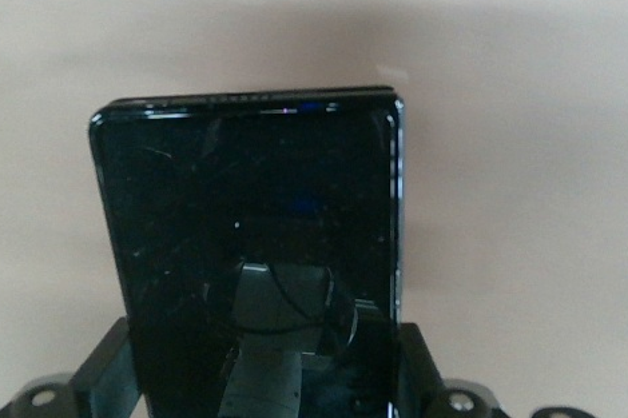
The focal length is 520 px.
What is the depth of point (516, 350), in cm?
22.1
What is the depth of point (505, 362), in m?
0.22
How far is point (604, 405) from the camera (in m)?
0.23
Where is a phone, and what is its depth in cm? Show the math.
Pixel: (254, 203)
Edges: (120, 279), (399, 277)
Size in the image = √((399 - 120)² + (279 - 277)²) = 279 px
Physical size ≈ 7.0 cm
Depth = focal length × physical size / size in the image = 520 × 7.0 / 279 = 13.0 cm
